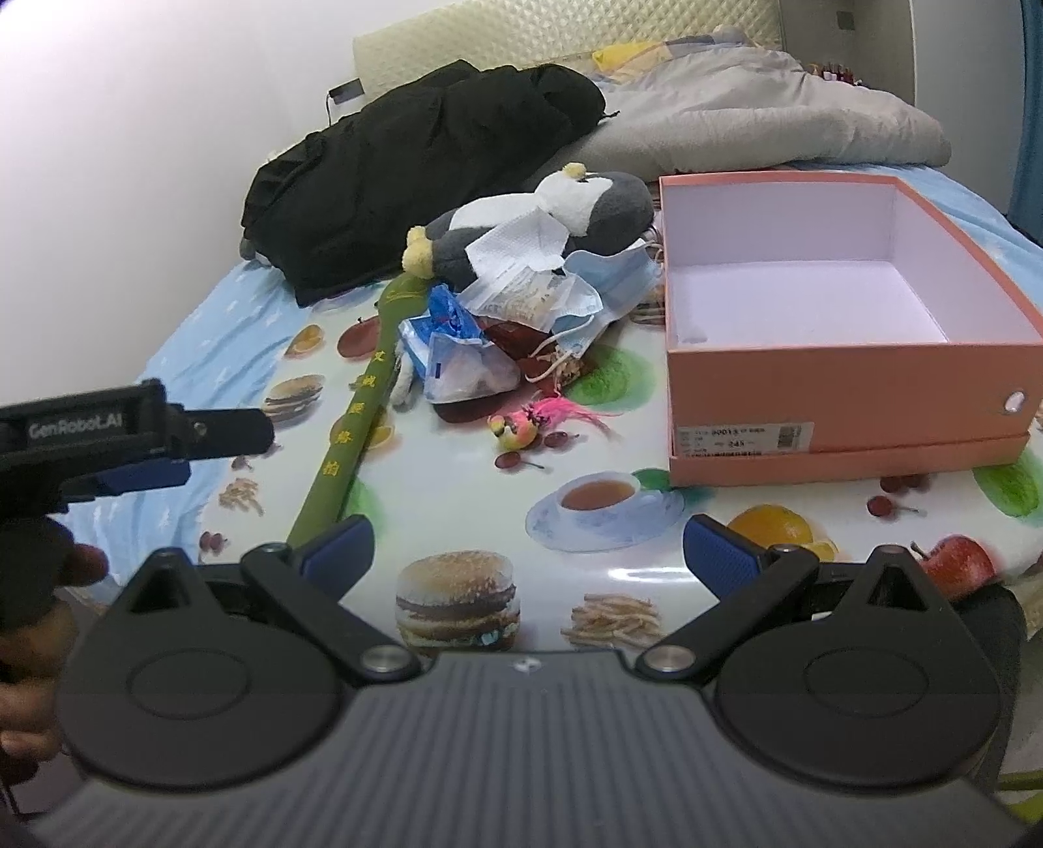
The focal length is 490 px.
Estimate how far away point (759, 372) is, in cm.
25.5
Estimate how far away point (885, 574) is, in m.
0.069
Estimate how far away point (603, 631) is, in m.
0.276
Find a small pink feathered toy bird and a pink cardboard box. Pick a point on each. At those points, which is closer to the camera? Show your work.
Small pink feathered toy bird: at (515, 431), depth ~ 39.1 cm
Pink cardboard box: at (838, 266), depth ~ 48.7 cm
Comparison: 39.1 < 48.7
Closer: small pink feathered toy bird
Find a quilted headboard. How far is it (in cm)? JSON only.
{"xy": [523, 33], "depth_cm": 154.6}
